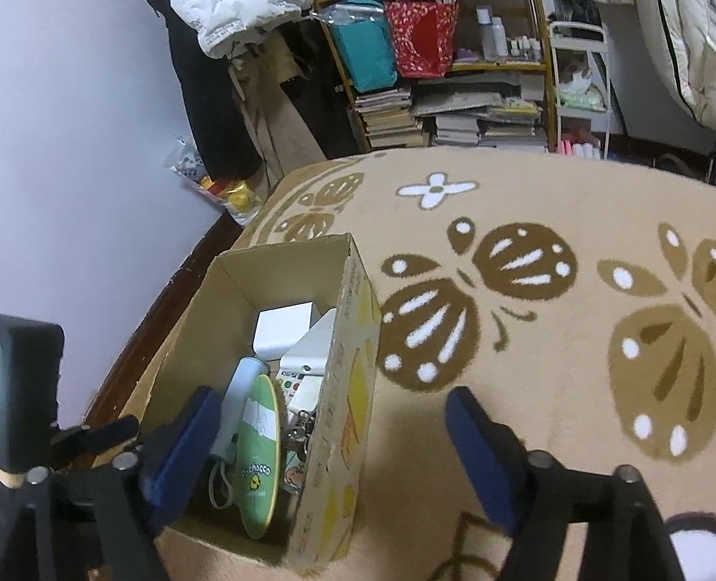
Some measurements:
(1) Which is the closer of the two, the spot at x=609, y=366 or the spot at x=113, y=341?
Solution: The spot at x=609, y=366.
(2) Distance of the spot at x=517, y=432 from camera < 0.6 meters?
Solution: Yes.
(3) what is the distance from camera to the spot at x=343, y=92 minus the distance to the spot at x=218, y=528
Solution: 0.845 meters.
(4) Distance from the spot at x=113, y=341 to the spot at x=218, y=528?
Solution: 1.008 meters.
(5) Please report the distance between the lens and the spot at x=515, y=363.
Solution: 0.273 meters.
